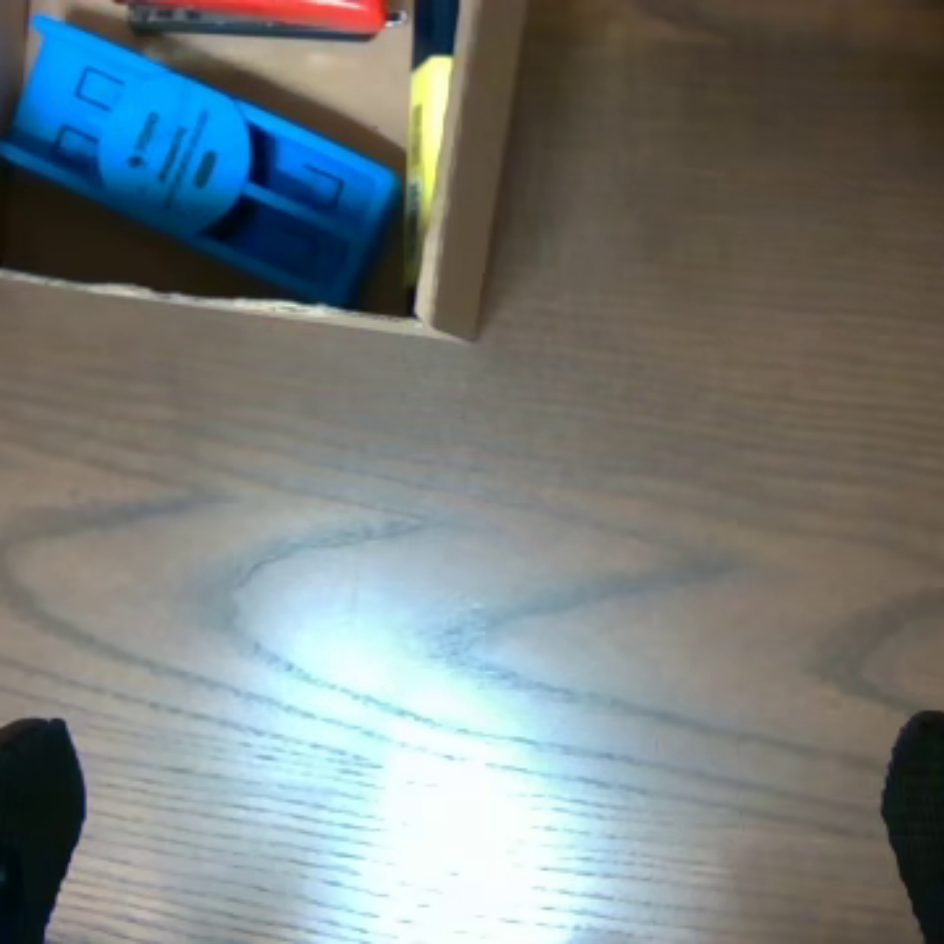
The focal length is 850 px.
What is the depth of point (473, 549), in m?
0.32
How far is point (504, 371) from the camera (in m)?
0.31
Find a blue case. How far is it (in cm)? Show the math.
Position in the image: (279, 200)
Edges: (161, 230), (225, 95)
Span in the image = √((225 − 161)² + (230 − 95)²) = 149 px
True span ≈ 5.0 cm
Depth = focal length × true span ÷ span in the image = 850 × 5.0 ÷ 149 = 28.5 cm
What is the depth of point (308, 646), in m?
0.33
